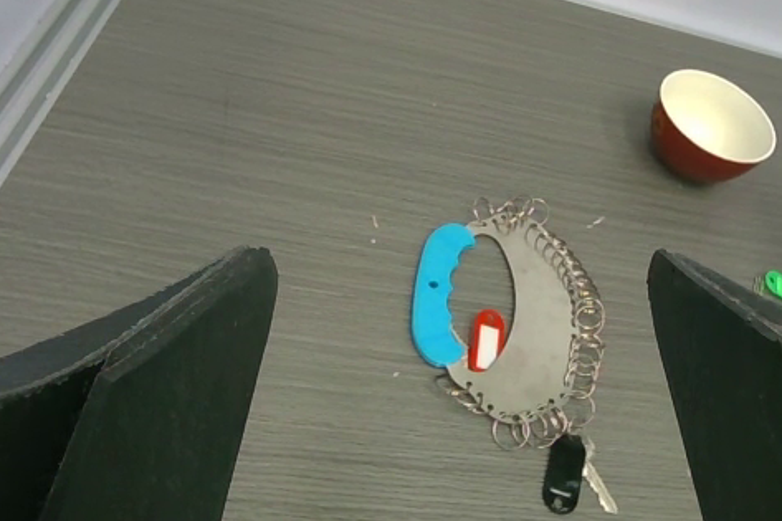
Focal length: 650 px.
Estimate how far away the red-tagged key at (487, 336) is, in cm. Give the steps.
Actual span ≈ 4.1 cm
Endpoints: (484, 369), (491, 309)
Apparent span = sqrt((491 - 484)^2 + (369 - 309)^2) = 60 px
Distance = focal length * actual span / apparent span = 650 * 4.1 / 60 = 44.4 cm
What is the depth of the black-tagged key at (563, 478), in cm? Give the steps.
Actual span ≈ 4.6 cm
Endpoints: (557, 513), (571, 435)
Apparent span = sqrt((571 - 557)^2 + (513 - 435)^2) = 79 px
Distance = focal length * actual span / apparent span = 650 * 4.6 / 79 = 37.8 cm
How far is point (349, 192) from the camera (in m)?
0.49
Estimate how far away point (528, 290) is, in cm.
47.7
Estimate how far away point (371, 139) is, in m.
0.53
